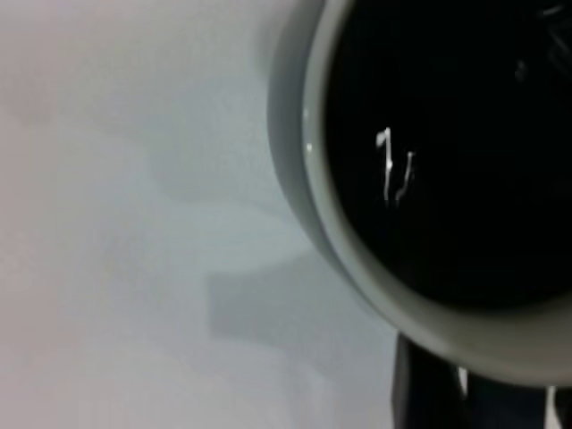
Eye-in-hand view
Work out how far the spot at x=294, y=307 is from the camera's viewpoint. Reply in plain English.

Measured from the camera, the spot at x=294, y=307 is 196 millimetres away.

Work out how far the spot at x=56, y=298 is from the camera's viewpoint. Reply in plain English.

Measured from the camera, the spot at x=56, y=298 is 196 millimetres away.

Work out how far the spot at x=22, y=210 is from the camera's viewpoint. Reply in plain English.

Measured from the camera, the spot at x=22, y=210 is 191 millimetres away.

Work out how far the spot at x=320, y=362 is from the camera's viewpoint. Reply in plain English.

Measured from the camera, the spot at x=320, y=362 is 201 millimetres away.

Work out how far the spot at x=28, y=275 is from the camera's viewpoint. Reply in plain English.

Measured from the camera, the spot at x=28, y=275 is 194 millimetres away.

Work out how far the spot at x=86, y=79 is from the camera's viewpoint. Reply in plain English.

Measured from the camera, the spot at x=86, y=79 is 183 millimetres away.

